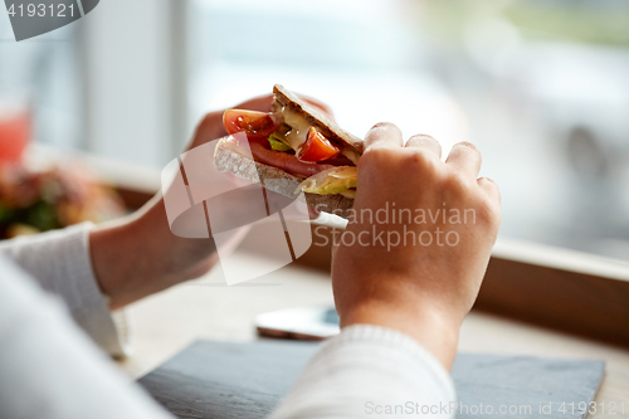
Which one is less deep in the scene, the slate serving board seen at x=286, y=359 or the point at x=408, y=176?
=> The point at x=408, y=176
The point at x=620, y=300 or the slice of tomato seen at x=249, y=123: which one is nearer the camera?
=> The slice of tomato seen at x=249, y=123
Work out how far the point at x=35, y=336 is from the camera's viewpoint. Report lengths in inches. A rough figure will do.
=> 13 inches
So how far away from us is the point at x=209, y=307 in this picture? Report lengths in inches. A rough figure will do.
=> 27 inches
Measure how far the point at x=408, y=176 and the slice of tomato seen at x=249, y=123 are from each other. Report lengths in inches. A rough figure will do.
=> 6 inches
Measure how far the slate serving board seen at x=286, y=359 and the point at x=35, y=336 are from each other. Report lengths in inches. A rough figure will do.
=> 10 inches
